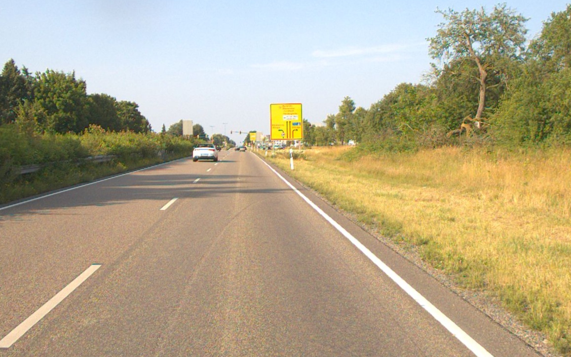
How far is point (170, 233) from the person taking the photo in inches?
523

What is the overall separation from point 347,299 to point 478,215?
9.76 meters

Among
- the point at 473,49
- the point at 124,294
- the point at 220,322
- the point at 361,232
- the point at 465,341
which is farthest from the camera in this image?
the point at 473,49

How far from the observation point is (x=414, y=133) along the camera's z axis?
62.0 meters

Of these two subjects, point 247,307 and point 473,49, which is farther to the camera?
point 473,49

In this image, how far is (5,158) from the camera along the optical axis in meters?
20.9

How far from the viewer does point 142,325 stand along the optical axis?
21.8 ft

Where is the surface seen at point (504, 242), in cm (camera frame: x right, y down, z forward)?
(328, 91, 1211)

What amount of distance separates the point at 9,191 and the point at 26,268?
37.0ft

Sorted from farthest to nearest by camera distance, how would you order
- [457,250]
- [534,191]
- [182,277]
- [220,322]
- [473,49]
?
[473,49] > [534,191] > [457,250] > [182,277] > [220,322]

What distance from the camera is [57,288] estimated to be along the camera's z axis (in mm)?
8189

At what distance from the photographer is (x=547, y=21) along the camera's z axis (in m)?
48.7

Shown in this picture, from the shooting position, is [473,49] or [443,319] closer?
[443,319]

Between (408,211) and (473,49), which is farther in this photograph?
(473,49)

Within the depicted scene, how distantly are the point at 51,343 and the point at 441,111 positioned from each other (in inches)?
2278

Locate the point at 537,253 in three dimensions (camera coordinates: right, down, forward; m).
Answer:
(3.50, 0.98, 11.29)

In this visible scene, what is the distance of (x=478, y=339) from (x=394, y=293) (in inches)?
78.2

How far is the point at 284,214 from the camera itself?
1700 cm

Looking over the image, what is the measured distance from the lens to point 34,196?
21.7 meters

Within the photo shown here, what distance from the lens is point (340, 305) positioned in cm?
759

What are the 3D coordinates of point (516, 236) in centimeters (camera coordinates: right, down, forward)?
(369, 87, 1292)

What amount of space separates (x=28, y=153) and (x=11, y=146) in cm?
251

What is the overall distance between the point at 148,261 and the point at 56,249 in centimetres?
192
